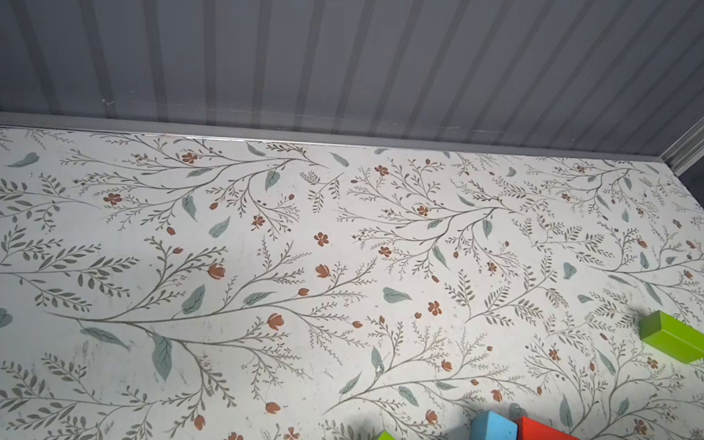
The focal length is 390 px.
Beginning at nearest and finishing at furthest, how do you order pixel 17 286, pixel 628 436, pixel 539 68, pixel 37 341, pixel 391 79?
1. pixel 37 341
2. pixel 17 286
3. pixel 628 436
4. pixel 391 79
5. pixel 539 68

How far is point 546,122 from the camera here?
67.1 cm

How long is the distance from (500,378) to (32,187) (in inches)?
19.23

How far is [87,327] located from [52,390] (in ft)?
0.163

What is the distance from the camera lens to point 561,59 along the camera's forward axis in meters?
0.581

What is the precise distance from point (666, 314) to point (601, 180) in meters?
0.261

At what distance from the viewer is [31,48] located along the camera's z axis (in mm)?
409

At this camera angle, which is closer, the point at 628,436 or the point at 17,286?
the point at 17,286

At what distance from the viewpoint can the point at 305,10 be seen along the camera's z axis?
0.450 meters

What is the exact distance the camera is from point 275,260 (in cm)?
39.8

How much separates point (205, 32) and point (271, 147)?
0.432 feet

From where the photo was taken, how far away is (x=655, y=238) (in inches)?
23.99

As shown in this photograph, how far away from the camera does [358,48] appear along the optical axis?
0.496m

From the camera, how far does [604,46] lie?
582mm

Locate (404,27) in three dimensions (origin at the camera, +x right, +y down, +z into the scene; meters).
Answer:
(0.061, -0.211, 0.492)

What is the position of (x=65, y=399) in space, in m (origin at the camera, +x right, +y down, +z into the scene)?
(-0.212, 0.124, 0.273)

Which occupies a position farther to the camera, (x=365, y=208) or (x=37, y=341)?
(x=365, y=208)

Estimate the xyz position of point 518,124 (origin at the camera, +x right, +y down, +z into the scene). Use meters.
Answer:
(0.268, -0.142, 0.658)

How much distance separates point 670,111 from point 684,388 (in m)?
0.491

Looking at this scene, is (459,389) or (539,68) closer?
(459,389)

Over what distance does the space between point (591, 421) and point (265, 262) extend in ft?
1.187

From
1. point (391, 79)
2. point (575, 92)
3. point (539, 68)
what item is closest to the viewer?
point (391, 79)

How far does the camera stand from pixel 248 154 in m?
0.478
